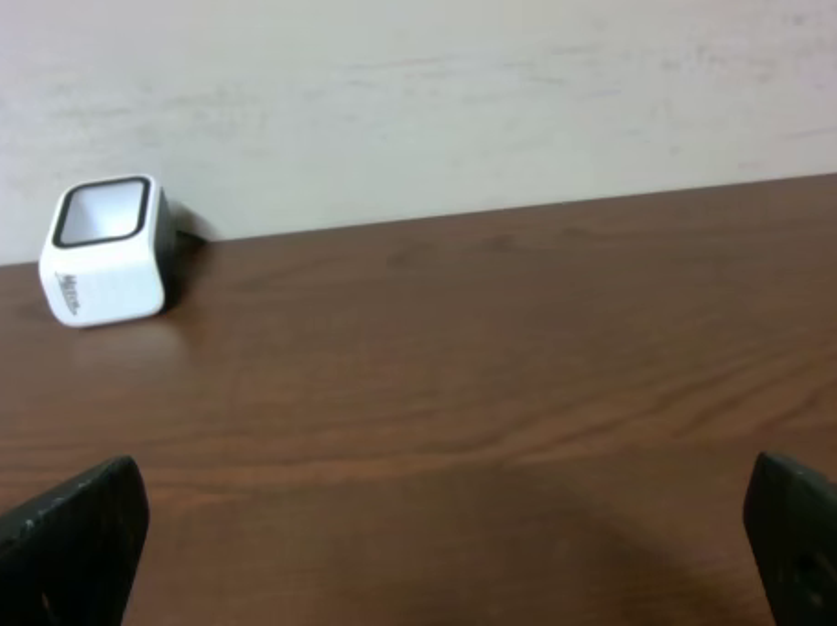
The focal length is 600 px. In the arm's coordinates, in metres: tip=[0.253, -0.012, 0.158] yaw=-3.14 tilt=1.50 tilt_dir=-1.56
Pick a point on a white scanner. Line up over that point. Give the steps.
White scanner: pixel (103, 249)
Spot straight below the gripper: below the picture
Error right in the picture ≈ -0.267 m
Error up in the picture ≈ 0.340 m
Picture right, in the arm's axes = (cos(yaw), sin(yaw)) = (cos(-3.14), sin(-3.14)) = (-1.000, -0.002)
Picture up, in the arm's axes = (-sin(yaw), cos(yaw)) = (0.002, -1.000)
Move = error right × picture right + error up × picture up = -0.267 × (-1.000, -0.002) + 0.340 × (0.002, -1.000) = (0.268, -0.339) m
New position = tip + move = (0.253, -0.012) + (0.268, -0.339) = (0.521, -0.351) m
Distance to move = √(0.268² + (-0.339)²) = 0.432 m
Already lined up (within 0.02 m)? 0.432 ≥ 0.02, so no
